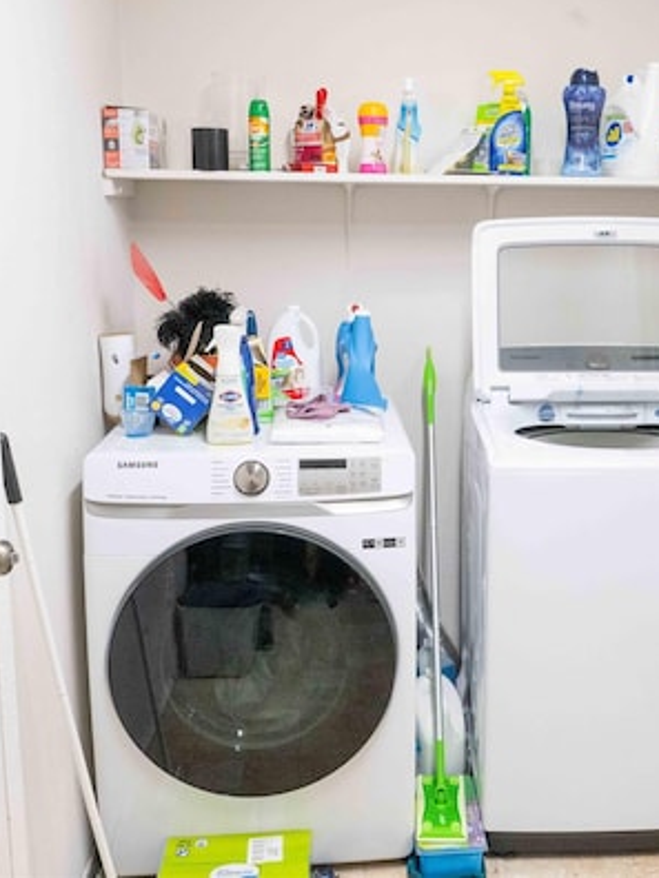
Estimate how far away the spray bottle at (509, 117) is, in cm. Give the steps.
Edges: (510, 70), (508, 174)
True size ≈ 25.9 cm
Size in pixels = √((510 − 508)² + (174 − 70)²) = 104 px
Focal length ≈ 960 px
Distance from the camera = focal length × true size / size in pixels = 960 × 25.9 / 104 = 239.1 cm
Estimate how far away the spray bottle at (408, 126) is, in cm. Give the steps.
Edges: (412, 79), (404, 174)
True size ≈ 23.6 cm
Size in pixels = √((412 − 404)² + (174 − 79)²) = 95 px
Distance from the camera = focal length × true size / size in pixels = 960 × 23.6 / 95 = 238.5 cm
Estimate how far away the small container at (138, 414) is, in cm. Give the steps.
Edges: (138, 385), (138, 437)
True size ≈ 11.1 cm
Size in pixels = 437 − 385 = 52 px
Distance from the camera = focal length × true size / size in pixels = 960 × 11.1 / 52 = 204.9 cm
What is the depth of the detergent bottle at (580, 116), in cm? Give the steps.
Edges: (585, 67), (582, 176)
True size ≈ 27.0 cm
Size in pixels = √((585 − 582)² + (176 − 67)²) = 109 px
Distance from the camera = focal length × true size / size in pixels = 960 × 27.0 / 109 = 237.8 cm
